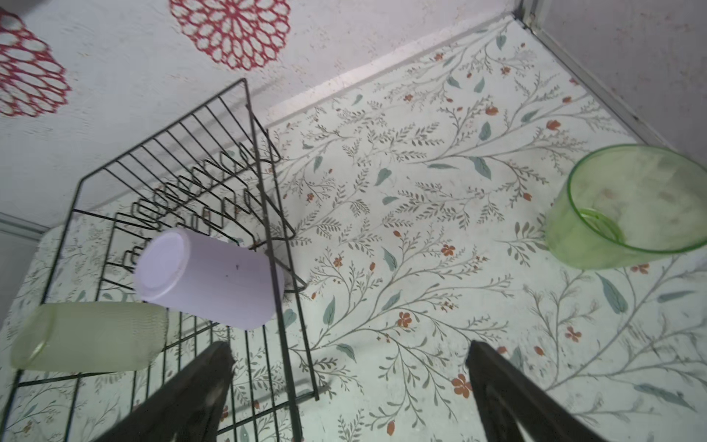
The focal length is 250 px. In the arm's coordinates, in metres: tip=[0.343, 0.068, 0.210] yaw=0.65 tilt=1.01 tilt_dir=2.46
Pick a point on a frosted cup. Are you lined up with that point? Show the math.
Frosted cup: at (197, 275)
Going straight down, the gripper lands at: (414, 356)
Error right in the picture: about -0.156 m
Error up in the picture: about 0.058 m
Picture right, in the arm's axes = (cos(yaw), sin(yaw)) = (cos(0.65), sin(0.65)) = (0.796, 0.605)
Picture up, in the arm's axes = (-sin(yaw), cos(yaw)) = (-0.605, 0.796)
Move = error right * picture right + error up * picture up = -0.156 * (0.796, 0.605) + 0.058 * (-0.605, 0.796) = (-0.159, -0.048) m
New position = tip + move = (0.343, 0.068) + (-0.159, -0.048) = (0.184, 0.020) m
Length of the move = sqrt((-0.159)^2 + (-0.048)^2) = 0.166 m
Lined up (within 0.02 m)? 0.166 >= 0.02, so no
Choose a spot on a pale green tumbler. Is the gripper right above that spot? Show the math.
Pale green tumbler: at (627, 215)
Going straight down, the gripper lands at: (414, 356)
Error right in the picture: about 0.223 m
Error up in the picture: about 0.115 m
Picture right, in the arm's axes = (cos(yaw), sin(yaw)) = (cos(0.65), sin(0.65)) = (0.796, 0.605)
Picture up, in the arm's axes = (-sin(yaw), cos(yaw)) = (-0.605, 0.796)
Move = error right * picture right + error up * picture up = 0.223 * (0.796, 0.605) + 0.115 * (-0.605, 0.796) = (0.108, 0.226) m
New position = tip + move = (0.343, 0.068) + (0.108, 0.226) = (0.451, 0.294) m
Length of the move = sqrt(0.108^2 + 0.226^2) = 0.250 m
Lined up (within 0.02 m)? 0.250 >= 0.02, so no
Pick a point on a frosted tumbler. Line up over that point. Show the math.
Frosted tumbler: at (74, 336)
Going straight down, the gripper lands at: (414, 356)
Error right in the picture: about -0.344 m
Error up in the picture: about 0.019 m
Picture right, in the arm's axes = (cos(yaw), sin(yaw)) = (cos(0.65), sin(0.65)) = (0.796, 0.605)
Picture up, in the arm's axes = (-sin(yaw), cos(yaw)) = (-0.605, 0.796)
Move = error right * picture right + error up * picture up = -0.344 * (0.796, 0.605) + 0.019 * (-0.605, 0.796) = (-0.285, -0.193) m
New position = tip + move = (0.343, 0.068) + (-0.285, -0.193) = (0.058, -0.125) m
Length of the move = sqrt((-0.285)^2 + (-0.193)^2) = 0.344 m
Lined up already (within 0.02 m)? 0.344 >= 0.02, so no
